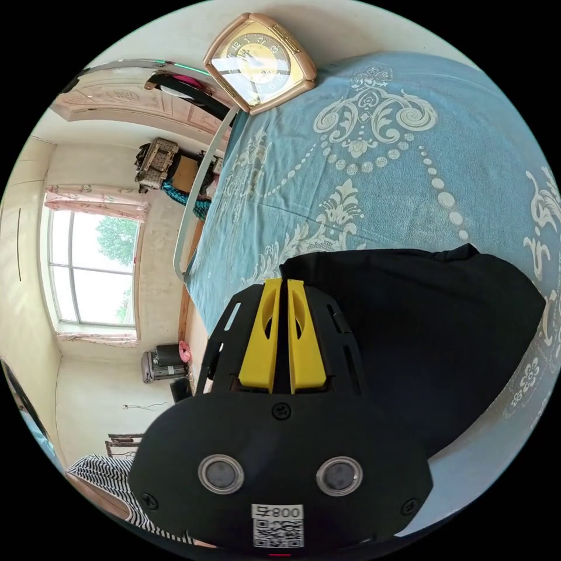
What's the camera depth reading for the spot at (143, 277), in metres? 2.77
Judge whether the spot at (151, 381) lies more than 8 m away from the camera. Yes or no? No
How long would a straight line from the spot at (151, 381) to the spot at (392, 208) be, in metres? 5.50
Let me know the depth of the spot at (265, 247). In metres, please. 0.41
Relative to the camera, is the spot at (415, 255) nearer than the spot at (212, 169)? Yes or no? Yes
Identify the one closer to the camera: the spot at (392, 208) or the spot at (152, 389). spot at (392, 208)
Roughly how far is the spot at (212, 169) from the spot at (265, 247) in the actual scene, in metres? 2.36
